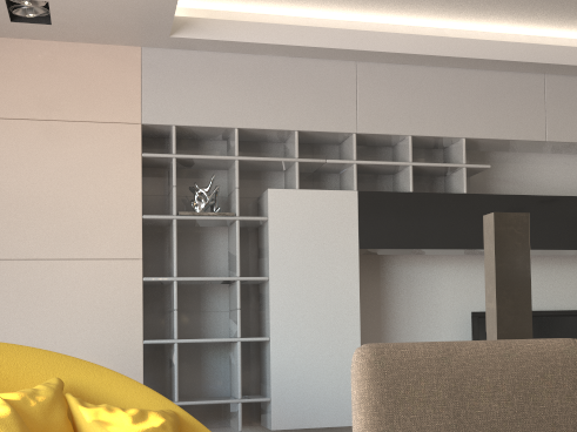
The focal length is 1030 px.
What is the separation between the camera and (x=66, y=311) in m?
5.37

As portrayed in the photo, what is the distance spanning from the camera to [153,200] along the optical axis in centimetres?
587

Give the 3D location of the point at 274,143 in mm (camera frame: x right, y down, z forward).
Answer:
(-71, -410, 6021)

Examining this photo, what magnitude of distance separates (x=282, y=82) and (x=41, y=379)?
7.37 feet

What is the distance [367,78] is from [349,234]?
88cm

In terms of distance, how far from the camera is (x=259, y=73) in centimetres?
568

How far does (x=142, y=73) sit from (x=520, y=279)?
3484 mm

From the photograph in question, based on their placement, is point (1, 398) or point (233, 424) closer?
point (1, 398)

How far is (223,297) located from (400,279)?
103 centimetres

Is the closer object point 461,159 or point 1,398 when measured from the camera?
point 1,398

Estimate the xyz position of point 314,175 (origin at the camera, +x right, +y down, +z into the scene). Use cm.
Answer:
(15, -23, 604)

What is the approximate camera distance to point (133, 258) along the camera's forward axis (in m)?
5.45

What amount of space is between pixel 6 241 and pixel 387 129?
205cm

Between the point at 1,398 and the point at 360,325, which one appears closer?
the point at 1,398

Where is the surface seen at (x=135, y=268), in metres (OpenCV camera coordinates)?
(-0.76, 0.27, 5.45)

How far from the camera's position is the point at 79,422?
3.88m

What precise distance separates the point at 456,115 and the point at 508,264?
11.5 feet

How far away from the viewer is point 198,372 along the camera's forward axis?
579 centimetres

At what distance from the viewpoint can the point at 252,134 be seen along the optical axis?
228 inches

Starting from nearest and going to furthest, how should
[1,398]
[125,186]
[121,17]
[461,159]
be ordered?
[1,398], [121,17], [125,186], [461,159]

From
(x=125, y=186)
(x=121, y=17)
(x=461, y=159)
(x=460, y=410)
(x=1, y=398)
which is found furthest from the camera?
(x=461, y=159)

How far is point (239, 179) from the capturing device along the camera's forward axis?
5.96 metres

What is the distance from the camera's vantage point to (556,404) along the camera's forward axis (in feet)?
4.74
